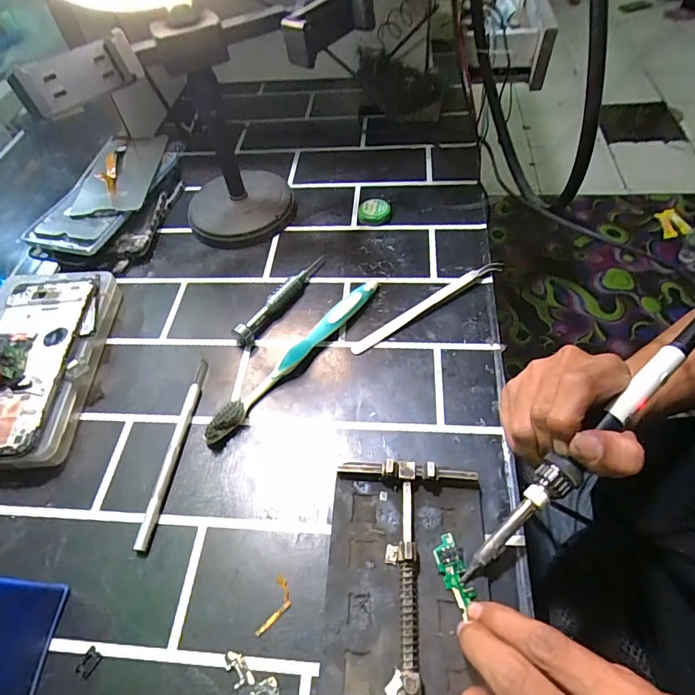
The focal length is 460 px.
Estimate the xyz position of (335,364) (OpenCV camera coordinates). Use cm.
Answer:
(-1.0, 1.3, 35.1)

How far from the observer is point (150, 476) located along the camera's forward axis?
0.311 meters

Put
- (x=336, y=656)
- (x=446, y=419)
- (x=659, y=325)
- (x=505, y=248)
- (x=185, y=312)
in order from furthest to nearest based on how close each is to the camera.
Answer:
1. (x=505, y=248)
2. (x=659, y=325)
3. (x=185, y=312)
4. (x=446, y=419)
5. (x=336, y=656)

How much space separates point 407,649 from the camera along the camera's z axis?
22.7 centimetres

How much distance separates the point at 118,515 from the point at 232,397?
0.348 ft

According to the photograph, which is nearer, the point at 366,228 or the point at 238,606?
the point at 238,606

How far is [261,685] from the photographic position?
235 mm

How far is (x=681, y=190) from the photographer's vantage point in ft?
5.355

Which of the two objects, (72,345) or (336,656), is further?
(72,345)

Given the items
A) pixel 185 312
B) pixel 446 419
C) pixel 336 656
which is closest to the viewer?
pixel 336 656

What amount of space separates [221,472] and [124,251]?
0.248 m

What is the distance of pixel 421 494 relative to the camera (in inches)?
11.06

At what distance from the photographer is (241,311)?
1.290 ft

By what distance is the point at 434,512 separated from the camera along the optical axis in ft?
0.898

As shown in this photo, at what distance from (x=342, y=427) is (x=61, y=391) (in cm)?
20.5

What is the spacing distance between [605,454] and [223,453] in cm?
23.6

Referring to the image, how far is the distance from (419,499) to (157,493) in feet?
0.549

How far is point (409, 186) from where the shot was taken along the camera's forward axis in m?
0.480

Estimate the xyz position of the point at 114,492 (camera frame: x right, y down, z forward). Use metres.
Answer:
(-0.157, 0.097, 0.306)

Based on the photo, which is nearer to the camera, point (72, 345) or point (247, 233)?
point (72, 345)

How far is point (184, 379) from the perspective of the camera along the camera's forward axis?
35.0cm

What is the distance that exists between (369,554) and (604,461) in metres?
0.139

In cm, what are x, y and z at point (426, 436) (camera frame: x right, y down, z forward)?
(5.4, 6.1, 31.3)
